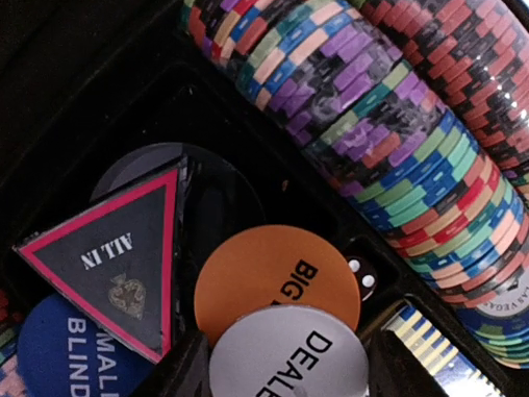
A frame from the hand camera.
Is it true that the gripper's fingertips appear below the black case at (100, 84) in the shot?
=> yes
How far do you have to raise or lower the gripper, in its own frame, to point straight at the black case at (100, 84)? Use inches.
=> 2.8 inches up
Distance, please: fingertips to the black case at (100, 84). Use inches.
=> 3.5 inches
